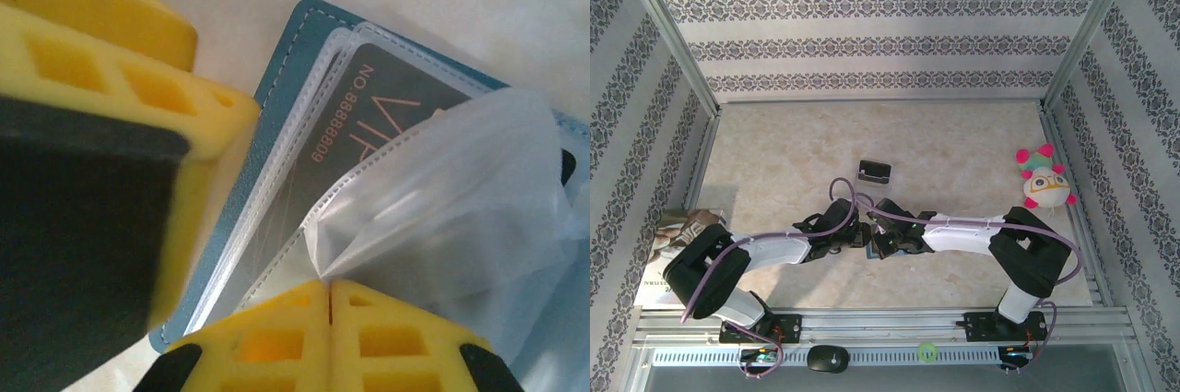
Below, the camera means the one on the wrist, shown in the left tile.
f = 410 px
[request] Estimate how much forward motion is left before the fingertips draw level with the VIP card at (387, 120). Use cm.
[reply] About 1.8 cm
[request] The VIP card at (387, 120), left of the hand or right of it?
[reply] Right
